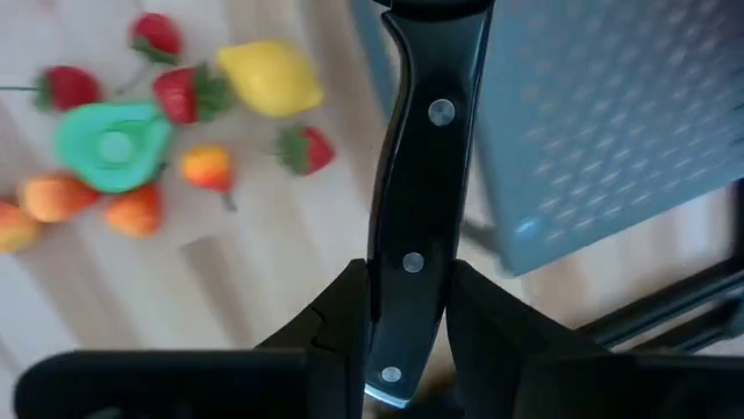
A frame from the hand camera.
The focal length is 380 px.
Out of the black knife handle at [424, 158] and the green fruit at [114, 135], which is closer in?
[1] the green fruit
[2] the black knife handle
[2] the black knife handle
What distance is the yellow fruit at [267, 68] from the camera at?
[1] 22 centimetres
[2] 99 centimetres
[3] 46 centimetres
[1] 22 centimetres
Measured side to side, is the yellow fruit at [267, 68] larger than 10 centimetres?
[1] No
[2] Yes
[1] No
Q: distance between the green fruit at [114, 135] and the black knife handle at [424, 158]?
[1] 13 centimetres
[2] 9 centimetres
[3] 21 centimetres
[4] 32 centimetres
[3] 21 centimetres
